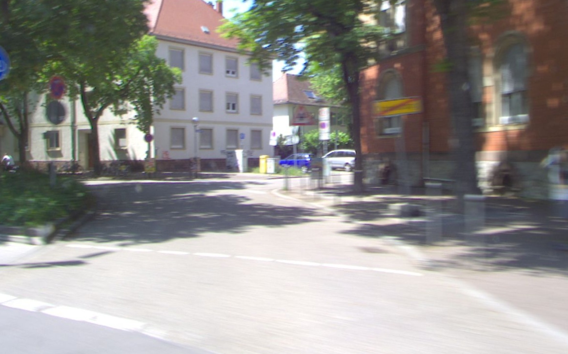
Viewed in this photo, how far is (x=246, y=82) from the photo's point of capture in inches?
1676

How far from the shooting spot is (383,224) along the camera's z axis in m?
10.1

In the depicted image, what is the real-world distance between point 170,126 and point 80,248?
30121 mm

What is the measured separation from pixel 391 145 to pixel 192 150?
73.3 feet

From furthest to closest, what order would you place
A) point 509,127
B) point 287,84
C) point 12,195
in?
point 287,84 > point 509,127 > point 12,195

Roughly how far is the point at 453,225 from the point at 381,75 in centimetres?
1225

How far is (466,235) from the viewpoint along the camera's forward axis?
27.6 ft

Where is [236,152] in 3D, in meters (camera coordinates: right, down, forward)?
(-3.69, -1.87, 37.24)

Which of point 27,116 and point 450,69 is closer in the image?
point 450,69

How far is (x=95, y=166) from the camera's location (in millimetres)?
34620

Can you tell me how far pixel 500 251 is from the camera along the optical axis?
7116 millimetres

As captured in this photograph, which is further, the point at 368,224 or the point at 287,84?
the point at 287,84

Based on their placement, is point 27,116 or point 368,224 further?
point 27,116

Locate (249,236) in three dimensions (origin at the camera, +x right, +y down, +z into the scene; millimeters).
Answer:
(-661, 1078, 9036)

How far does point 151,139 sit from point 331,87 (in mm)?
20721

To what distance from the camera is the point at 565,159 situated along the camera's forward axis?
38.2ft

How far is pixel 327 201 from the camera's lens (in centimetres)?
1498

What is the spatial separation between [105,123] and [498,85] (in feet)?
105

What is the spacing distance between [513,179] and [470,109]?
4.57 meters

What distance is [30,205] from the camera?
10.1m

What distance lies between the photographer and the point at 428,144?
1817cm

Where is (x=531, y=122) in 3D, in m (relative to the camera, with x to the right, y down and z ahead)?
(6.85, -1.46, 13.21)

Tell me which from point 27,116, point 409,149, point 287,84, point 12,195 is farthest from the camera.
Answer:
point 287,84
